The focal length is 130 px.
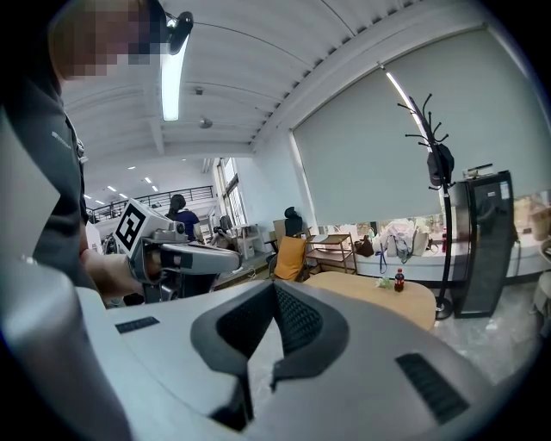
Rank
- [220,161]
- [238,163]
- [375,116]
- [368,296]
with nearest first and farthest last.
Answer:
[368,296] < [375,116] < [238,163] < [220,161]

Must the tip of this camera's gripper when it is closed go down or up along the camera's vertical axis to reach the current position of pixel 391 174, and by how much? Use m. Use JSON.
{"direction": "up", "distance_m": 0.552}

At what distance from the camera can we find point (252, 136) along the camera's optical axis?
2689 millimetres

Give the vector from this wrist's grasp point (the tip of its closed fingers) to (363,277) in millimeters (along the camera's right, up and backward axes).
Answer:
(741, -453, -800)

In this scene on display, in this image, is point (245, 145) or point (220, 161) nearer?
point (245, 145)

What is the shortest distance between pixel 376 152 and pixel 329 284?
1581 millimetres

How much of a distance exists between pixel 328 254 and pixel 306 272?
539 millimetres

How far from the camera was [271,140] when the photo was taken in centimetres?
243.6

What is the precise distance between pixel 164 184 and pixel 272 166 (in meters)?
3.796

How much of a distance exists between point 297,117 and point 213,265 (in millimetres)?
2562

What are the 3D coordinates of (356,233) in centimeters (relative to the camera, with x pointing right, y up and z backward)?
(128.8, -26.4, -186.4)

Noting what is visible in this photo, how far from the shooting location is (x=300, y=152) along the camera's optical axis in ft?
7.327

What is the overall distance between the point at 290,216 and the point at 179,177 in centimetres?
426.6

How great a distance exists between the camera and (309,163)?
212.3cm

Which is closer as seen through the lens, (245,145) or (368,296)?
(368,296)

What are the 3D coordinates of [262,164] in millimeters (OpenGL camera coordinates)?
(-320, 1237, -2876)

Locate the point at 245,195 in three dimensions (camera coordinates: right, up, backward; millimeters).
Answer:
(-926, 683, -3891)

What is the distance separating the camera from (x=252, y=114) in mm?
1979

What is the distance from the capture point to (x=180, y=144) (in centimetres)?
198.6

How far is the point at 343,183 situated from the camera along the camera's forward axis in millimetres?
1722

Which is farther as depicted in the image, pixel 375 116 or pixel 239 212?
pixel 239 212

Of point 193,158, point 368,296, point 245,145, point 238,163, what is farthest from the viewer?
point 238,163

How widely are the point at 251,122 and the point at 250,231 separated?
240.9 centimetres

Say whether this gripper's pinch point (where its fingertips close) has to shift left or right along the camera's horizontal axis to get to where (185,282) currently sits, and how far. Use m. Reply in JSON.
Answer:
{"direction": "left", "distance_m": 0.118}

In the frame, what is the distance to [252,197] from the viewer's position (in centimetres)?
356.2

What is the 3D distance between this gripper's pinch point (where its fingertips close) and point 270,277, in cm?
159.2

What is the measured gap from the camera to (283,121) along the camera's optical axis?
209.8cm
